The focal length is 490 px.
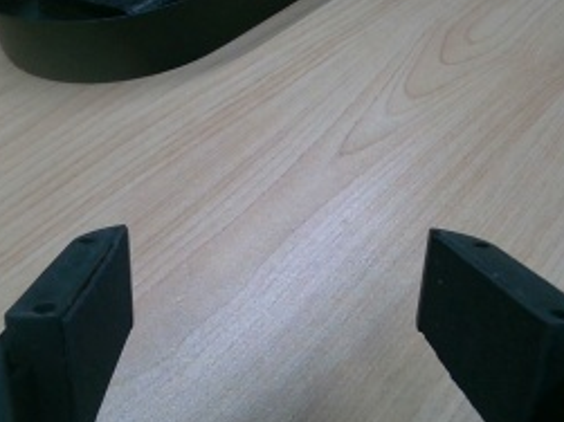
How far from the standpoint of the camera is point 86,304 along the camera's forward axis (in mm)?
73

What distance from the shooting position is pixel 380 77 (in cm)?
22.3

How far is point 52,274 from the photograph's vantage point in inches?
2.99

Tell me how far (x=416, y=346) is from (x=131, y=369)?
0.081m

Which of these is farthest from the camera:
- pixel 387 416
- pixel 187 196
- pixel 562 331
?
pixel 187 196

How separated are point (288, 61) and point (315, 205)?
0.093m

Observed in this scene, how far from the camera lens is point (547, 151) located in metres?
0.189

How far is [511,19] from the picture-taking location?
250 mm

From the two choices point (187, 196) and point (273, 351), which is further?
point (187, 196)

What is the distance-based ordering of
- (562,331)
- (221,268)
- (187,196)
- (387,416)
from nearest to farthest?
(562,331) < (387,416) < (221,268) < (187,196)

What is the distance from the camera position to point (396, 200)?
17.5 centimetres

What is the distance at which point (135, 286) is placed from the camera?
0.153 metres

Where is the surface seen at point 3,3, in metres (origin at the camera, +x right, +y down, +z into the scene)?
(-0.156, -0.117, 0.262)

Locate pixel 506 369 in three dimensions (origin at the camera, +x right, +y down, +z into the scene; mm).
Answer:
(34, 24, 77)

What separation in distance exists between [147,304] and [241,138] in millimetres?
82

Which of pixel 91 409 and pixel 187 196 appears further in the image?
pixel 187 196

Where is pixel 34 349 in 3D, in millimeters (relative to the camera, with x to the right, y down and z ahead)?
(-35, 20, 65)

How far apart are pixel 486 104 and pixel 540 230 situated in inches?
2.58

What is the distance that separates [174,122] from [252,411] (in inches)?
5.06

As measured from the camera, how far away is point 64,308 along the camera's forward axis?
0.067 metres

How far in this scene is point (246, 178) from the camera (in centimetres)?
18.4

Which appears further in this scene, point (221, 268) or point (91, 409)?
point (221, 268)

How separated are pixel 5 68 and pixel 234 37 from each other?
0.120 m
